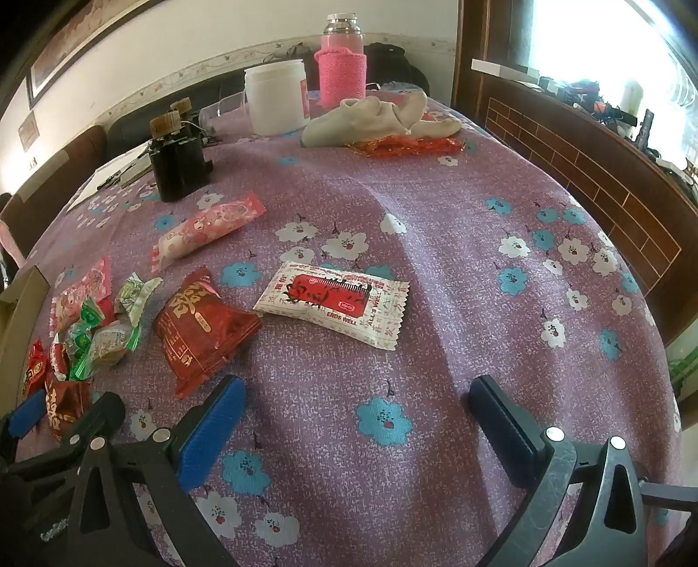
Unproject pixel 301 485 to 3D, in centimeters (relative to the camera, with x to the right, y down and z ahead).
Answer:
(-2.1, 7.2, 8.5)

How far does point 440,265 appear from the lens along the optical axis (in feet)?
0.49

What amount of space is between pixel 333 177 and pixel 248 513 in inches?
8.35

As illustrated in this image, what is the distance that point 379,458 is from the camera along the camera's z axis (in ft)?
0.30

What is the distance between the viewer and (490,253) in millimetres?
158

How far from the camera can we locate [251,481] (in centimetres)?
8.5

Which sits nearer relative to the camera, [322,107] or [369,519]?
[369,519]

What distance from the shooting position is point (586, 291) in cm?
13.6

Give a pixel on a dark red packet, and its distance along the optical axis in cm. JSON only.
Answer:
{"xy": [201, 327], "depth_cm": 10.7}

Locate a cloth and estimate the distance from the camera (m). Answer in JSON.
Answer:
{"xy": [380, 118], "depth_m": 0.212}

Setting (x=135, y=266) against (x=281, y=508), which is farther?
(x=135, y=266)

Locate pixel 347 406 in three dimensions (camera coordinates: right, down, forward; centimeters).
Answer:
(-0.3, 4.4, 10.5)

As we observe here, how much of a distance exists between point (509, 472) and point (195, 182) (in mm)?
307

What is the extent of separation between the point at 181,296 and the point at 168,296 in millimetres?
39

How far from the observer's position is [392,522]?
7.5 centimetres

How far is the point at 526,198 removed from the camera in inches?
7.29

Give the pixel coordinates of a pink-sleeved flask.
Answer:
(343, 66)

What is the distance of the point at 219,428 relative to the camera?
0.261ft

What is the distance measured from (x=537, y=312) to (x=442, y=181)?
0.14 m

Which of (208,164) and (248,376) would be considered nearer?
(248,376)
